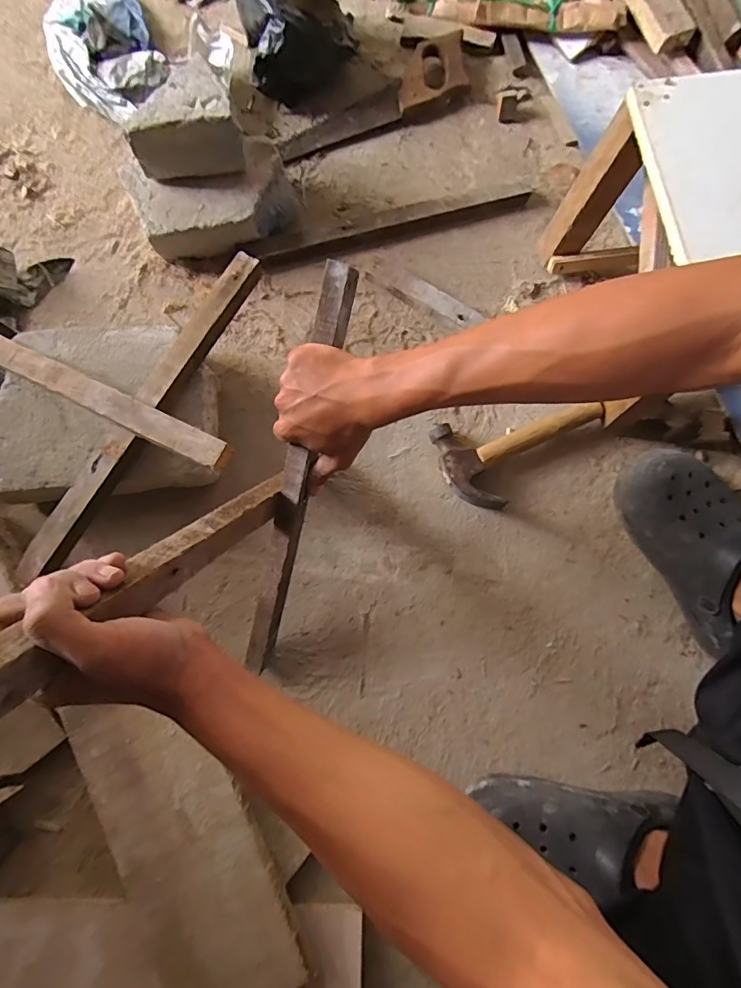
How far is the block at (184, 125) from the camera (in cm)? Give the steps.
Endpoints: (195, 54), (195, 178)
True span ≈ 15.6 cm
Span in the image = 178 - 54 = 124 px
Focal length ≈ 470 px
Depth = focal length × true span / span in the image = 470 × 15.6 / 124 = 59.1 cm
